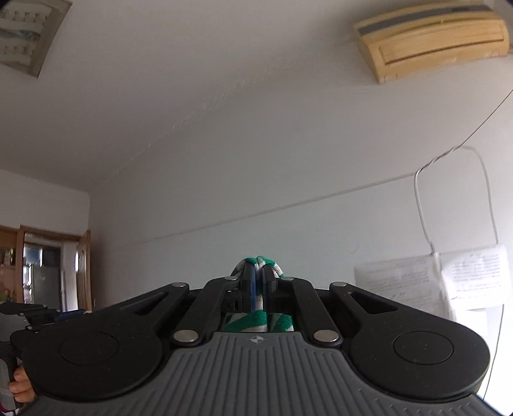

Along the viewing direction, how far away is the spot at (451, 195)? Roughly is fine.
0.5 metres
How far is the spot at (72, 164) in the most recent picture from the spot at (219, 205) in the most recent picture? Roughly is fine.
1.5 metres
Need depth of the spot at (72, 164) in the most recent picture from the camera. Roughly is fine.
1.5 metres
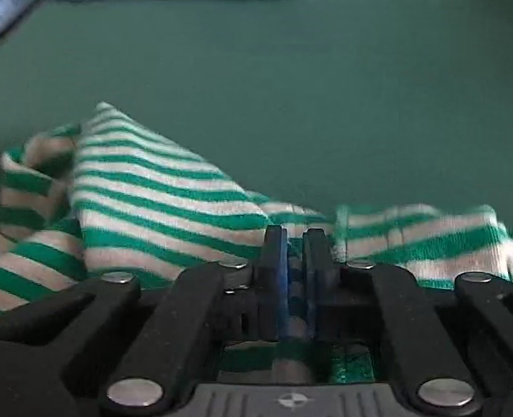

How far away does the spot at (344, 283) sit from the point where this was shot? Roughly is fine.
0.1 metres
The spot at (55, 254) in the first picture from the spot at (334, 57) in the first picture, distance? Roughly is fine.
3.0 metres
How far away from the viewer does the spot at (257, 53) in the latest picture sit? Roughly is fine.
0.3 metres
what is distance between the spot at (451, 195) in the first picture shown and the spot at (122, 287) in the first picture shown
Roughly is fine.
1.8 metres
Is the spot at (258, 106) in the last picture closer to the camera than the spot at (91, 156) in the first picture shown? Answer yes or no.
yes
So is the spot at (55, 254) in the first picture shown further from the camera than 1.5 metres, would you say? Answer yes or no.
yes
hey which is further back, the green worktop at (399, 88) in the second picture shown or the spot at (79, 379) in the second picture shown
the green worktop at (399, 88) in the second picture shown
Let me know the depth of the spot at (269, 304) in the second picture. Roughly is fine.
0.1 metres
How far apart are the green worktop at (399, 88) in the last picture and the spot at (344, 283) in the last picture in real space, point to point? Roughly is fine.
0.2 metres
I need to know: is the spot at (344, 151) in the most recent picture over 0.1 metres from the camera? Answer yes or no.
yes
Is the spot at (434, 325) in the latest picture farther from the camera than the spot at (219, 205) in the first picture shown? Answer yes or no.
no
